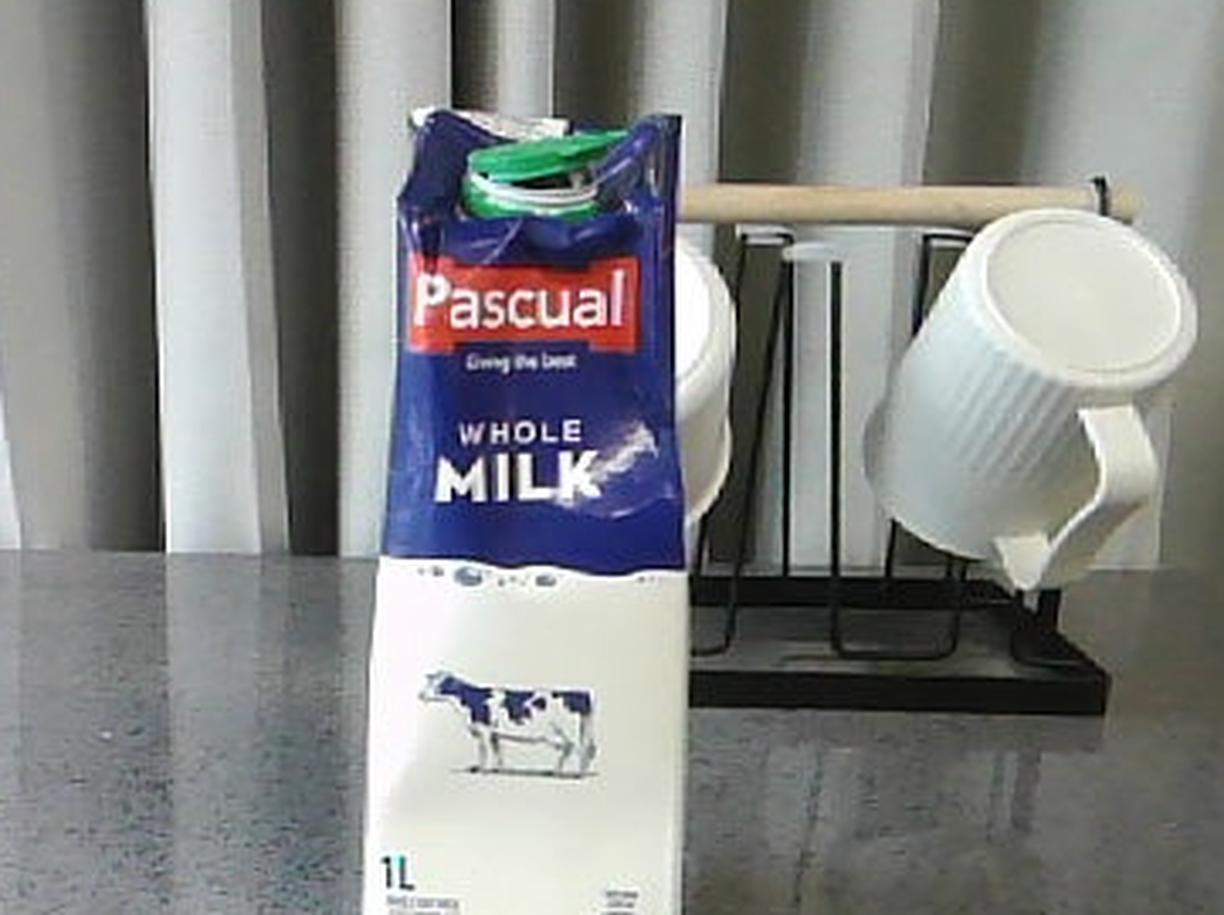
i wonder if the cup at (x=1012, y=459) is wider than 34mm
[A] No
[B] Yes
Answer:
[B] Yes
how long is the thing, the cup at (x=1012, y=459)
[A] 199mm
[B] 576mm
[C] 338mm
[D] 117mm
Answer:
[D] 117mm
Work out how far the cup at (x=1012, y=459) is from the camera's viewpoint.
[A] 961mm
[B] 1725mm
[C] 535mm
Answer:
[C] 535mm
